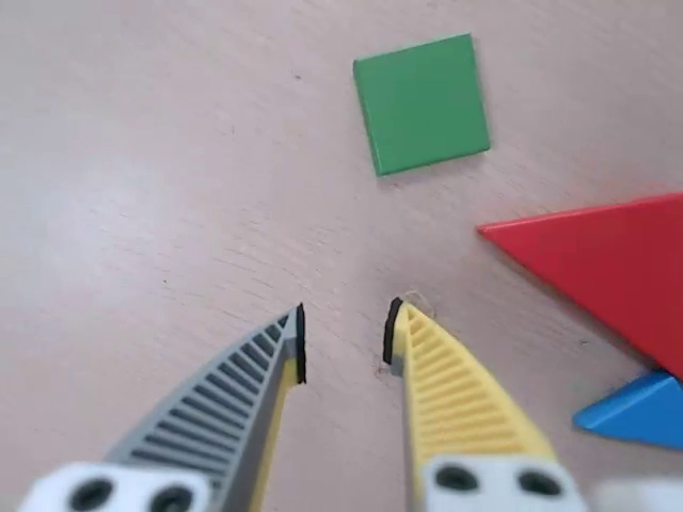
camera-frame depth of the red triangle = 15.9 centimetres
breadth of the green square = 3.7 centimetres
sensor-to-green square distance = 15.0 centimetres
